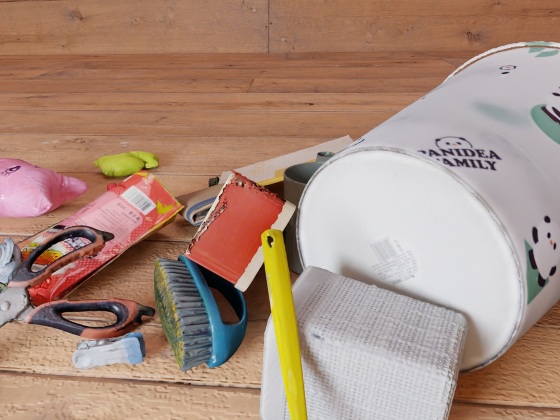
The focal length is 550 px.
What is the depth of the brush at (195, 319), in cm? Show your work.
Opposite edges: (183, 254), (183, 370)
Physical size across the line of sight ≈ 10.0 cm
Size in the image = 370 - 254 = 116 px
Distance from the camera = focal length * physical size / size in the image = 550 * 10.0 / 116 = 47.4 cm
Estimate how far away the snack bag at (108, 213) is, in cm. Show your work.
Opposite edges: (28, 289), (171, 194)
Physical size across the line of sight ≈ 18.7 cm
Size in the image = sqrt((171 - 28)^2 + (289 - 194)^2) = 172 px
Distance from the camera = focal length * physical size / size in the image = 550 * 18.7 / 172 = 59.8 cm
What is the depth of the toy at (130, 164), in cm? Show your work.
Opposite edges: (95, 166), (157, 156)
Physical size across the line of sight ≈ 10.4 cm
Size in the image = sqrt((157 - 95)^2 + (166 - 156)^2) = 63 px
Distance from the camera = focal length * physical size / size in the image = 550 * 10.4 / 63 = 90.8 cm
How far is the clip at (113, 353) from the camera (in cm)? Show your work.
Opposite edges: (72, 355), (144, 347)
Physical size across the line of sight ≈ 5.8 cm
Size in the image = sqrt((144 - 72)^2 + (355 - 347)^2) = 72 px
Distance from the camera = focal length * physical size / size in the image = 550 * 5.8 / 72 = 44.3 cm
